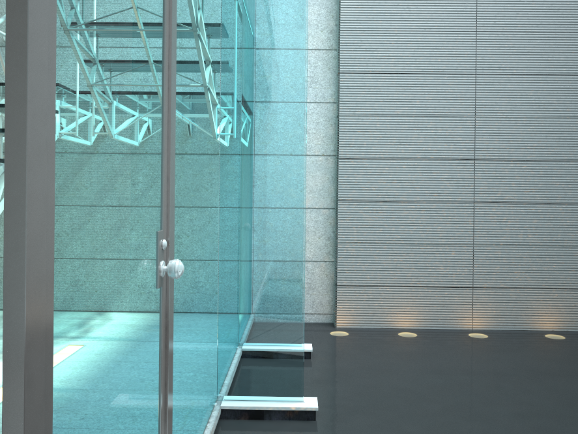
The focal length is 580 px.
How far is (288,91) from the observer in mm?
2500

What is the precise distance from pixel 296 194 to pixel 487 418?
1278 millimetres

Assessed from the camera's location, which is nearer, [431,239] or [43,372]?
[43,372]

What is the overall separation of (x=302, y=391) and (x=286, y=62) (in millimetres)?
1431

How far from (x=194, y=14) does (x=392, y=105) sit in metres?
2.56

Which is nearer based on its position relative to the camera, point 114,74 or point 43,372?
point 43,372

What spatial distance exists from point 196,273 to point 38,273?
4.06 ft

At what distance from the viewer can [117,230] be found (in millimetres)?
1116

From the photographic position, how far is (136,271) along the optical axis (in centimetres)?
125

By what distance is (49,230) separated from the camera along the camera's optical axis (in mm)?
801

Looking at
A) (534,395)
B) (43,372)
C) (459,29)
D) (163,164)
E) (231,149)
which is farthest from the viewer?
(459,29)

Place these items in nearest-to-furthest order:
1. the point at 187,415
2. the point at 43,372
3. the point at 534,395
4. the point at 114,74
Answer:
the point at 43,372
the point at 114,74
the point at 187,415
the point at 534,395

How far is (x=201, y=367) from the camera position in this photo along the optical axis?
83.7 inches

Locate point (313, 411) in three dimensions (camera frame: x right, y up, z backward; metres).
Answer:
(0.11, -0.83, -2.49)

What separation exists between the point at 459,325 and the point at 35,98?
3.95 meters

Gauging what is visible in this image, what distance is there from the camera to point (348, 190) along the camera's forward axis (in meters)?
4.22

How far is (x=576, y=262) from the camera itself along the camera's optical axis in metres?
4.21

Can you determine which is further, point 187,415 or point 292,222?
point 292,222

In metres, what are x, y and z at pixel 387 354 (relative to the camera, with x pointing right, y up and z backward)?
(0.60, -0.84, -3.55)

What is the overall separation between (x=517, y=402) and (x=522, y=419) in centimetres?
23

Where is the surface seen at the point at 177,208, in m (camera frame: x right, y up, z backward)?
(-0.32, 0.02, -1.65)

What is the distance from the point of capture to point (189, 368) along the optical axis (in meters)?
1.88

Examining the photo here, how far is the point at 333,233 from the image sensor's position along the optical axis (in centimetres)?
441
